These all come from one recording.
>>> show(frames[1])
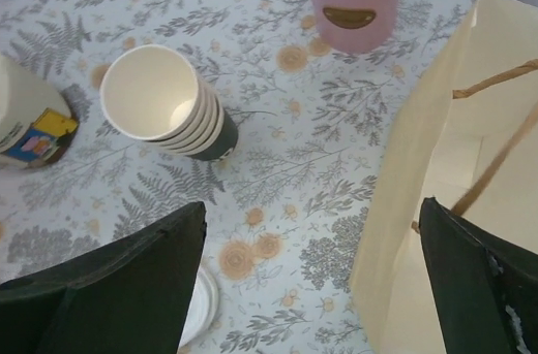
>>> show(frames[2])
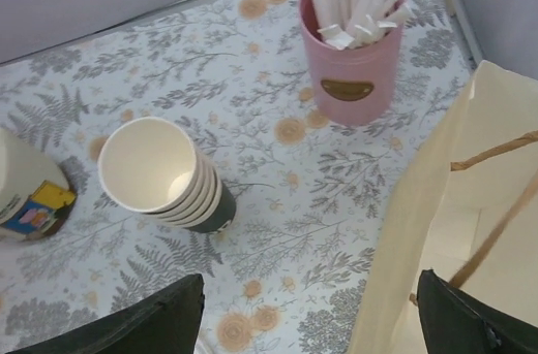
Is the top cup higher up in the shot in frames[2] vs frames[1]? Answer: no
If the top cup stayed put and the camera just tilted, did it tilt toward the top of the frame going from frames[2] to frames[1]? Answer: no
